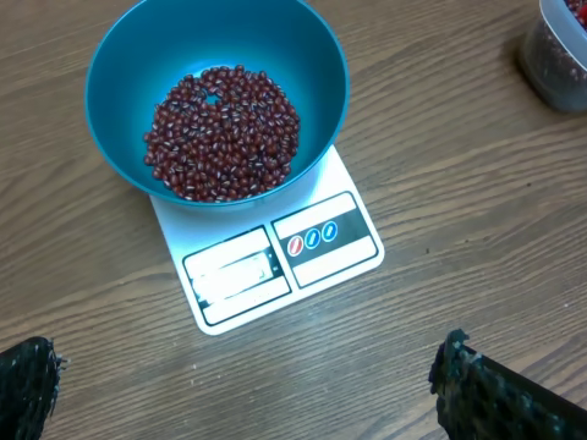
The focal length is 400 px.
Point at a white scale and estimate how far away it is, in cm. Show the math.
Location: (258, 256)
Endpoints: (176, 269), (362, 201)
Apparent size = √((362 - 176)² + (269 - 201)²) = 198 px
Actual size ≈ 15.2 cm
Depth = focal length × actual size / apparent size = 400 × 15.2 / 198 = 30.7 cm
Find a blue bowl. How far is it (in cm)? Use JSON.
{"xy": [177, 37], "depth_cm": 30.0}
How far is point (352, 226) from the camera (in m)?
0.306
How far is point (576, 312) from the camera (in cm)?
30.0
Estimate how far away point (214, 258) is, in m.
0.301
